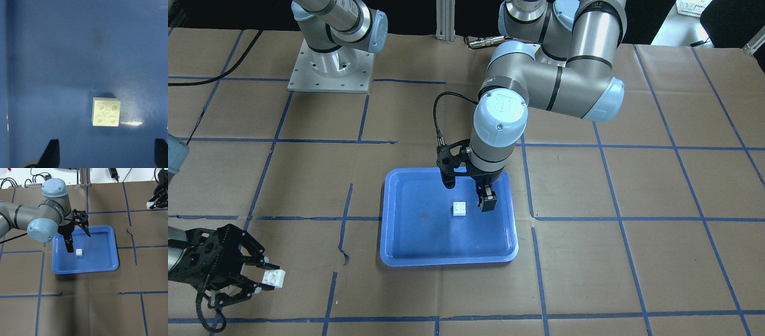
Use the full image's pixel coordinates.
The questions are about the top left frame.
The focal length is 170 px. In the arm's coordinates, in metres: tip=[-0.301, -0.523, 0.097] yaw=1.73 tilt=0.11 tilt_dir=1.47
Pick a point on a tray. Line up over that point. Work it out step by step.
Tray: at (51, 49)
Going straight down, the gripper lands at: (98, 117)
Gap right in the picture ~ -0.064 m
Gap up in the picture ~ 0.093 m
Picture right, in the arm's axes = (cos(yaw), sin(yaw)) = (cos(1.73), sin(1.73)) = (-0.159, 0.987)
Picture up, in the arm's axes = (-sin(yaw), cos(yaw)) = (-0.987, -0.159)
Move = gap right * picture right + gap up * picture up = -0.064 * (-0.159, 0.987) + 0.093 * (-0.987, -0.159) = (-0.082, -0.078) m
Target = tip + move = (-0.301, -0.523) + (-0.082, -0.078) = (-0.383, -0.601) m
Length of the move = sqrt((-0.082)**2 + (-0.078)**2) = 0.113 m
Lined up already (within 0.02 m)? 0.113 >= 0.02, so no
